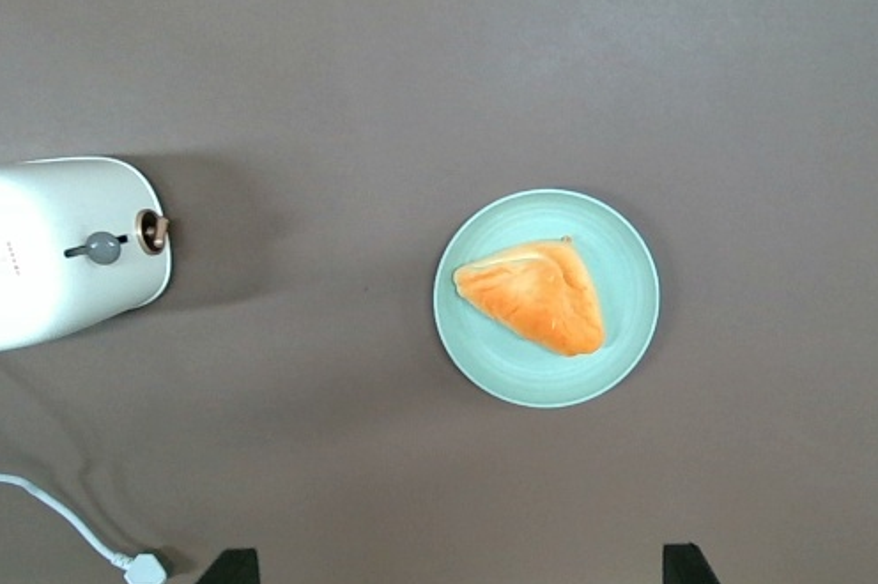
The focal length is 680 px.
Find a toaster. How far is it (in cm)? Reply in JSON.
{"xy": [36, 255], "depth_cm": 46.4}
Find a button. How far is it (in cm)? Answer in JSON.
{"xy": [103, 248], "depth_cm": 48.7}
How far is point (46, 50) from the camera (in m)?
0.585
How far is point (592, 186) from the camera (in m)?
0.602
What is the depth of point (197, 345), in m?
0.646
